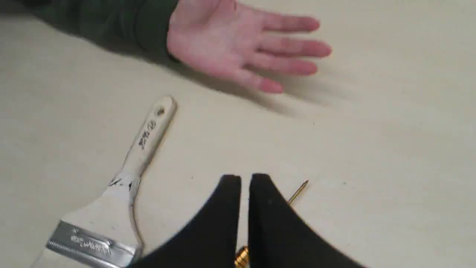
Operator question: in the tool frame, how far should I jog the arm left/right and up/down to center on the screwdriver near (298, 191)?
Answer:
right: 2.1 in, down: 4.1 in
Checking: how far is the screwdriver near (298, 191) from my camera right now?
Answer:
12.4 in
